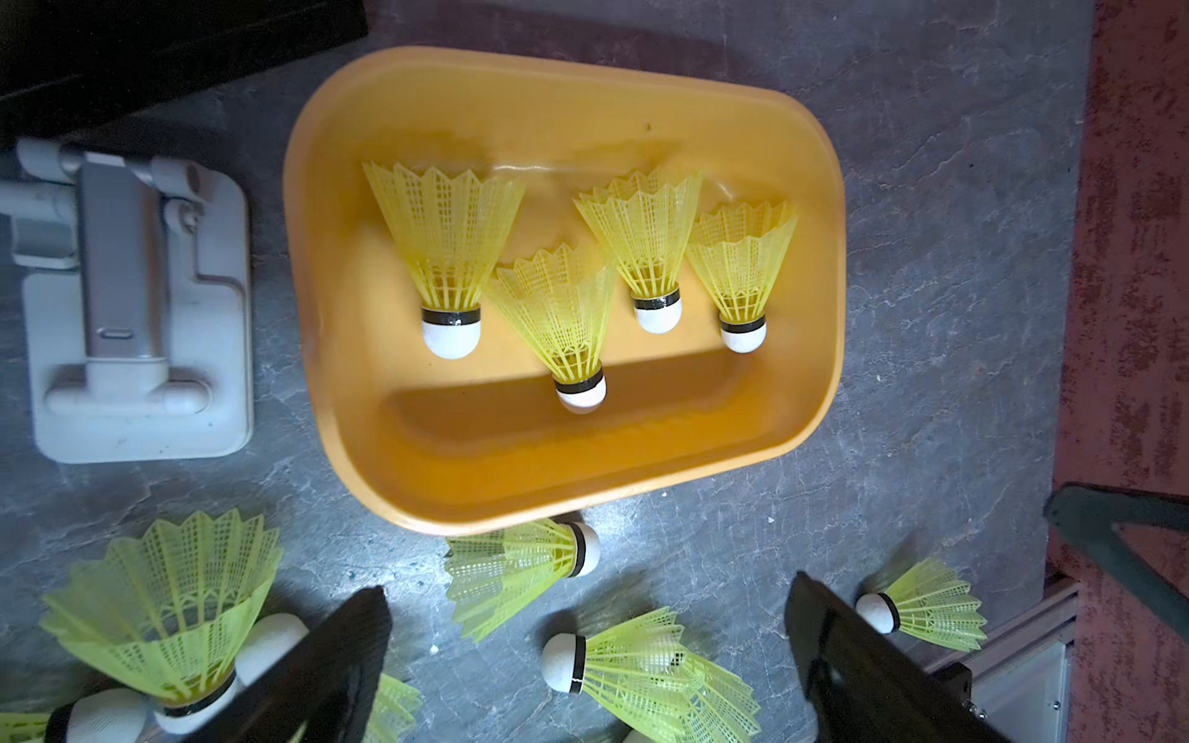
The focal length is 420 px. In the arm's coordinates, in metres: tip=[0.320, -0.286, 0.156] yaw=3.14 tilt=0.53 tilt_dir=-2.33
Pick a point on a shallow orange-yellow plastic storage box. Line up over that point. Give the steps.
Shallow orange-yellow plastic storage box: pixel (456, 447)
Where the gripper would land: (496, 450)
Gap right in the image: about -0.019 m
Gap up in the image: about 0.002 m
Image right, in the arm's axes = (cos(yaw), sin(yaw)) = (cos(3.14), sin(3.14)) = (-1.000, 0.002)
Image up, in the arm's axes = (-sin(yaw), cos(yaw)) = (-0.002, -1.000)
Move = gap right * image right + gap up * image up = -0.019 * (-1.000, 0.002) + 0.002 * (-0.002, -1.000) = (0.019, -0.002) m
Target = tip + move = (0.320, -0.286) + (0.019, -0.002) = (0.339, -0.288) m
Distance to move = sqrt(0.019^2 + (-0.002)^2) = 0.019 m
Lined up already (within 0.02 m)? 0.019 < 0.02, so yes
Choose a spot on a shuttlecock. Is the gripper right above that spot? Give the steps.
Shuttlecock: pixel (509, 581)
Where the gripper would land: (496, 450)
Gap right in the image: about -0.002 m
Gap up in the image: about -0.043 m
Image right, in the arm's axes = (cos(yaw), sin(yaw)) = (cos(3.14), sin(3.14)) = (-1.000, 0.002)
Image up, in the arm's axes = (-sin(yaw), cos(yaw)) = (-0.002, -1.000)
Move = gap right * image right + gap up * image up = -0.002 * (-1.000, 0.002) + (-0.043) * (-0.002, -1.000) = (0.002, 0.043) m
Target = tip + move = (0.320, -0.286) + (0.002, 0.043) = (0.322, -0.243) m
Distance to move = sqrt(0.002^2 + 0.043^2) = 0.043 m
Lined up (within 0.02 m)? 0.043 >= 0.02, so no
